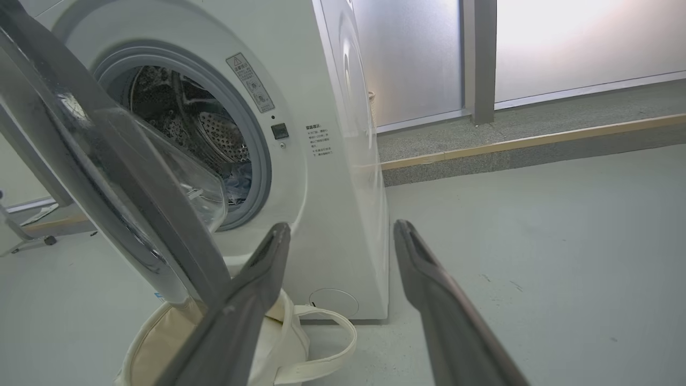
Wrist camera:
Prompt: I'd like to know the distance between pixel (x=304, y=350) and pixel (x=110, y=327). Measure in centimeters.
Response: Roughly 77.8 cm.

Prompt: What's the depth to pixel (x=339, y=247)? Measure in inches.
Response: Close to 19.4 in.

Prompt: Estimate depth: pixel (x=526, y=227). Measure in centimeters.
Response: Roughly 76.5 cm from the viewpoint.

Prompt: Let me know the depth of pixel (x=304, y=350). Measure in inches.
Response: Roughly 19.5 in from the viewpoint.

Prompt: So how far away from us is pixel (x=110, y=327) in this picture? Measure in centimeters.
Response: It's about 83.5 cm away.

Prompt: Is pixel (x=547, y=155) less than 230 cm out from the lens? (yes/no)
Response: Yes

